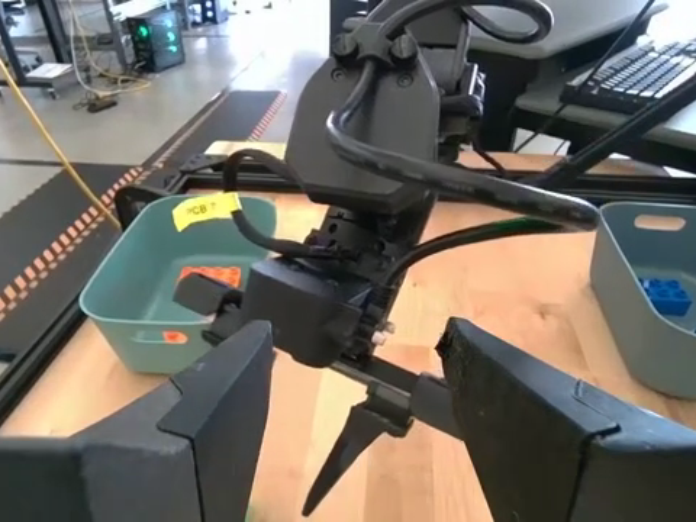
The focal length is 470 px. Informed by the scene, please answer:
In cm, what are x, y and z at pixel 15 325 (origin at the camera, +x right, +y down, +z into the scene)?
(-123.3, 23.9, 163.9)

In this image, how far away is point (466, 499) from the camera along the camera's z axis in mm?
329

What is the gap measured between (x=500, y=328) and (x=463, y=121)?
0.890ft

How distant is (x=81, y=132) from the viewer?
3236 millimetres

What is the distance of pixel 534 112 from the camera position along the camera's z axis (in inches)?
32.48

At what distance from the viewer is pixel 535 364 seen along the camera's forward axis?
0.266ft

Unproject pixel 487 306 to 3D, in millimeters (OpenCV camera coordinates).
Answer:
(143, 47, 494)

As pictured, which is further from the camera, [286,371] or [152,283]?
[152,283]

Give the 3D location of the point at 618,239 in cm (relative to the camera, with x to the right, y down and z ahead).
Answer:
(28.9, -2.2, 52.3)

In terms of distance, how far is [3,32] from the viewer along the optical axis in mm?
3979

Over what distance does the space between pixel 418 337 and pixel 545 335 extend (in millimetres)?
122

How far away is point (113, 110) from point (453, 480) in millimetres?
4044

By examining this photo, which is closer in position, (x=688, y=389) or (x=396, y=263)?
(x=396, y=263)

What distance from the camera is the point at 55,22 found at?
421.6 cm

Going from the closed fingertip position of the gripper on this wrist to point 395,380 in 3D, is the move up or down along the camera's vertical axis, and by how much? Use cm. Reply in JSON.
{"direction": "down", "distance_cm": 4.3}

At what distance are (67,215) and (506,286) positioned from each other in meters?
2.41

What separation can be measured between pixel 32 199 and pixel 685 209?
2.83 metres

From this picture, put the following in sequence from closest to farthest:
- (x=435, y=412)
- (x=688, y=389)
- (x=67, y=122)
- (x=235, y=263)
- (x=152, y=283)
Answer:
1. (x=435, y=412)
2. (x=688, y=389)
3. (x=152, y=283)
4. (x=235, y=263)
5. (x=67, y=122)

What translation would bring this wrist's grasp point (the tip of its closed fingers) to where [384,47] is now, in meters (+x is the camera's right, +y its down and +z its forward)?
(0.013, -0.108, 0.084)

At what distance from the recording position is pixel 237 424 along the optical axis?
0.07m

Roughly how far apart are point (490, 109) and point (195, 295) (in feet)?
2.50

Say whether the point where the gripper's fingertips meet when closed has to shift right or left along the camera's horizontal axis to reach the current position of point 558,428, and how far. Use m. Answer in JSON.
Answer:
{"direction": "right", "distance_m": 0.026}

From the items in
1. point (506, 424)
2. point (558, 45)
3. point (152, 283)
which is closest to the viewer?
point (506, 424)

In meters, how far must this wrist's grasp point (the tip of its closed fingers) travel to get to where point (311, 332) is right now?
0.10

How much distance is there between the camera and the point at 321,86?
0.650 feet

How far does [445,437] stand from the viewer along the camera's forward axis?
369mm
